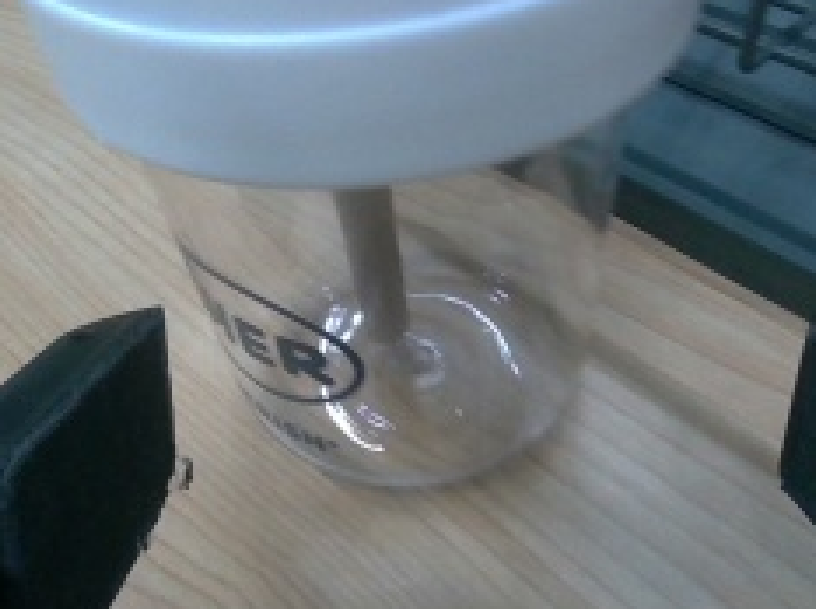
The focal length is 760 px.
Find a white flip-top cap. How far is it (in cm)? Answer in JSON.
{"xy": [302, 43], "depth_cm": 6.7}
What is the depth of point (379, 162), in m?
0.075
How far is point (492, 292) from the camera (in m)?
0.104
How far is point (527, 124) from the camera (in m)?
0.076
